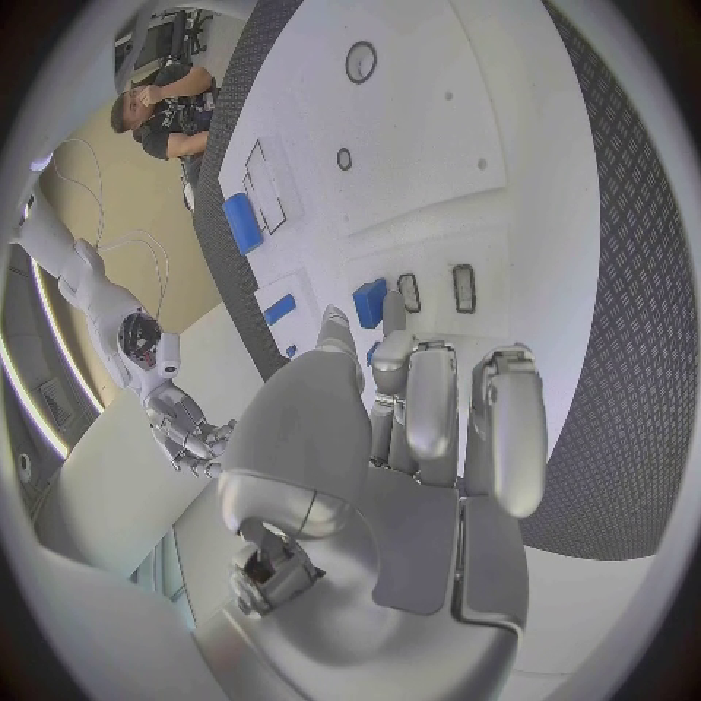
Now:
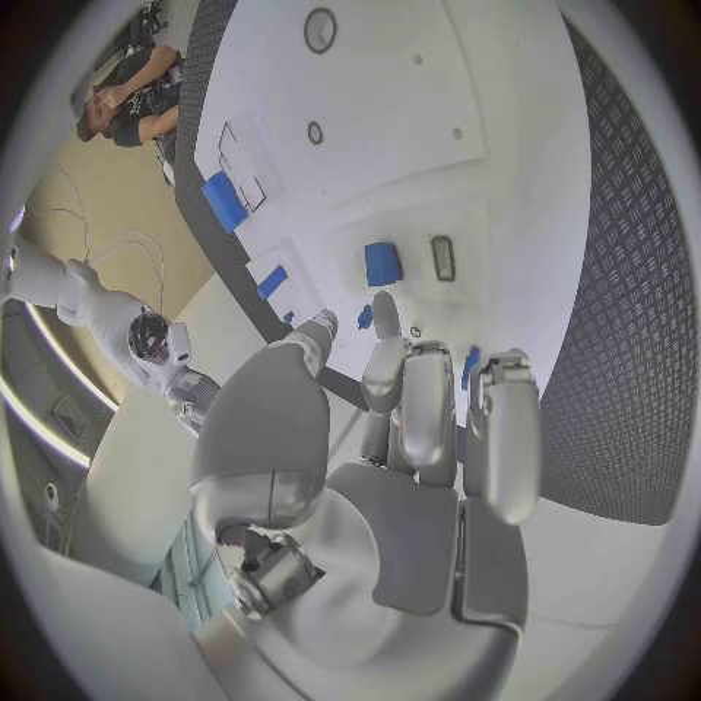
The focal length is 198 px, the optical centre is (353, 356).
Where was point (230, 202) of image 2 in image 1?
[248, 223]
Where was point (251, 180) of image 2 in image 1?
[274, 201]
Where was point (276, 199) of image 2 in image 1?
[296, 223]
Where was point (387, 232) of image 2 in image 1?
[407, 262]
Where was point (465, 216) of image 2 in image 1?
[486, 245]
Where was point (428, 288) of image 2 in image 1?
[447, 321]
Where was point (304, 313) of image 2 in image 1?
[309, 348]
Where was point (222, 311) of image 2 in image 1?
[223, 342]
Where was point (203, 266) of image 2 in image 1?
[210, 293]
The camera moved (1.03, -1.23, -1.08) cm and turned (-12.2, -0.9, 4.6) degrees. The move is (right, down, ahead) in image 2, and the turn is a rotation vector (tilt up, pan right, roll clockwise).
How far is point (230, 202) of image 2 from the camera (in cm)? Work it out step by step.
In image 1: (248, 223)
Lens distortion: too large to triangulate
Estimated depth ≈ 18.3 cm
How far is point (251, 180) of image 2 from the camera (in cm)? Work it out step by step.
In image 1: (274, 201)
Lens distortion: too large to triangulate
Estimated depth ≈ 13.6 cm
